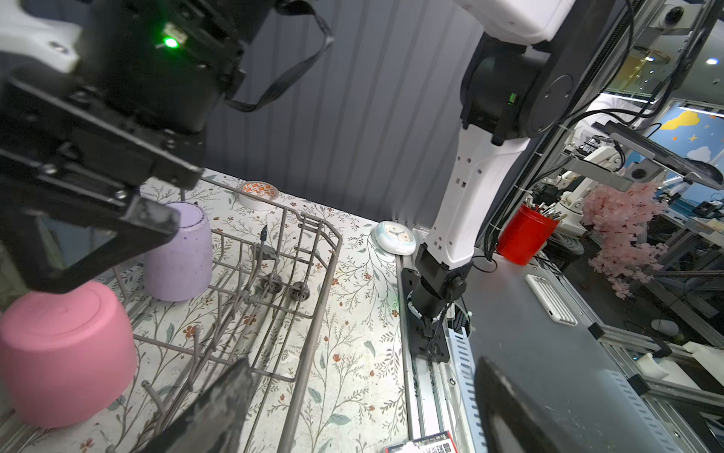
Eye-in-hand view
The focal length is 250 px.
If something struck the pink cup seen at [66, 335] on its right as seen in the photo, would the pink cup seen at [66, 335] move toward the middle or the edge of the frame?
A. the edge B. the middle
A
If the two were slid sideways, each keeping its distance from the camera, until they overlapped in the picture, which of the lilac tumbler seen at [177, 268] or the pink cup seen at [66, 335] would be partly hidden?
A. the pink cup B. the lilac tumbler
B
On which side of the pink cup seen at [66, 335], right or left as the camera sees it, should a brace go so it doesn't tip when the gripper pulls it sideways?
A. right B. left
A
